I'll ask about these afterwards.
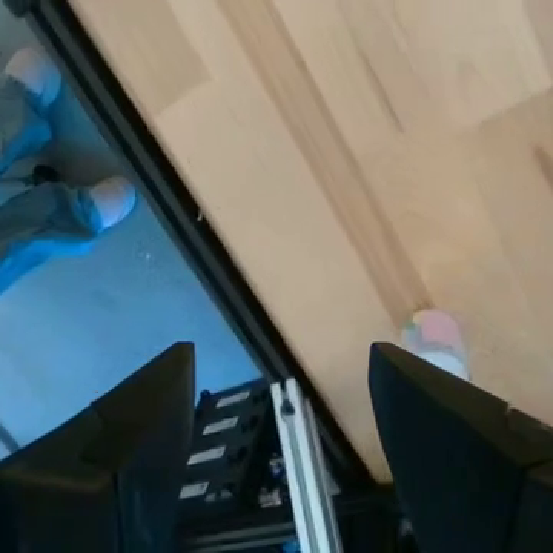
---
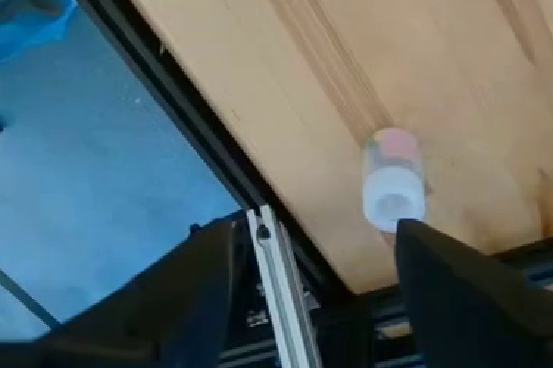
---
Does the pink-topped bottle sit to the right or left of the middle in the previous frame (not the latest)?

right

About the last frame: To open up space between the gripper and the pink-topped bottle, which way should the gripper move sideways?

left

